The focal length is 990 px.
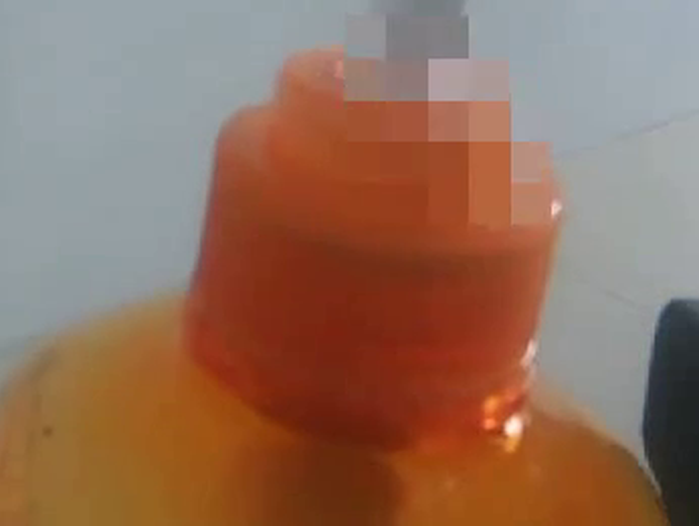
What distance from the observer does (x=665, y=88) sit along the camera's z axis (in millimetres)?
812

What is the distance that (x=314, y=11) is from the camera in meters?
0.49

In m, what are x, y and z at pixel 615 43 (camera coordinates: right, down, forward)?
(0.192, -0.159, 0.722)

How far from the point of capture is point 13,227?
41.7 cm

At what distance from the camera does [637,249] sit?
63.7 centimetres

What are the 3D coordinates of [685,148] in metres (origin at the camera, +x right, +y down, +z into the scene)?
(0.272, -0.094, 0.828)

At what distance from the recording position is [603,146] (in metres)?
0.80

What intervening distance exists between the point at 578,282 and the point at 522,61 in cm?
15.3

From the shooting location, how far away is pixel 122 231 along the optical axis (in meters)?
0.46

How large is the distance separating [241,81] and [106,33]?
0.280ft

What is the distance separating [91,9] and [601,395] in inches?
11.43

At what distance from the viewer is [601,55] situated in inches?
28.20

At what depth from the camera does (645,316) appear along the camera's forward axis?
0.56 m

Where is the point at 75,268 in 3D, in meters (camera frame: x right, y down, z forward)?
(-0.125, 0.003, 0.452)

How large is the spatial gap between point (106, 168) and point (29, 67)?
6.6 cm

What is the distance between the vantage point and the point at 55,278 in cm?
44.6

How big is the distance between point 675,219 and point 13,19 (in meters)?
0.48

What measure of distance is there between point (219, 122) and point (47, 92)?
0.322ft
